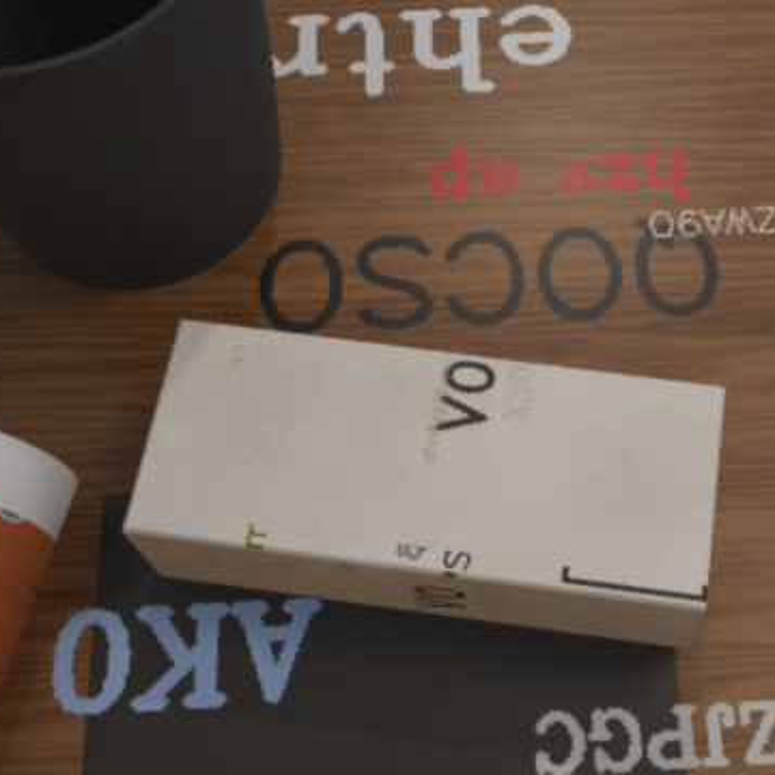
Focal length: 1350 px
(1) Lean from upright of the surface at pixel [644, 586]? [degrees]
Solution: 89 degrees
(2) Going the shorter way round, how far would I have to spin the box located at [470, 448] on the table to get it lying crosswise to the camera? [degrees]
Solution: 10 degrees
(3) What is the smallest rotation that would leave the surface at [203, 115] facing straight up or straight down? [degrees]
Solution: 86 degrees
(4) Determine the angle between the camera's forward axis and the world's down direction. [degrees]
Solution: 25 degrees
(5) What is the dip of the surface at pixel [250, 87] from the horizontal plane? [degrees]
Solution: 86 degrees
